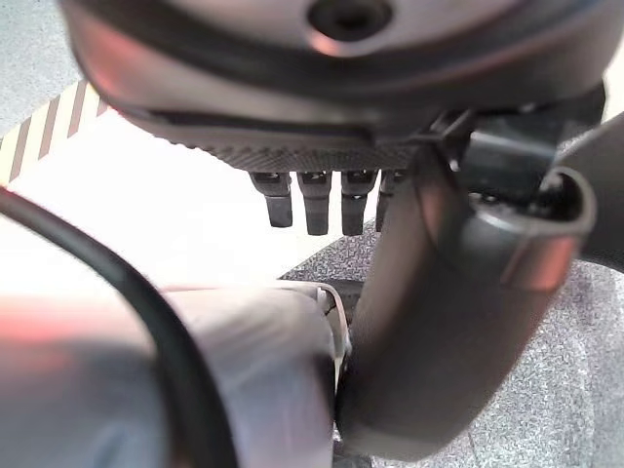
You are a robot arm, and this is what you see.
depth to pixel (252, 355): 7 centimetres.
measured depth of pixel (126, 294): 7 centimetres.
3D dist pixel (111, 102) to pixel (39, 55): 78 centimetres.
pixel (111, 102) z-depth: 6 centimetres.
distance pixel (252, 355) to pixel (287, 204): 12 centimetres.
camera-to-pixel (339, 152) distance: 7 centimetres.
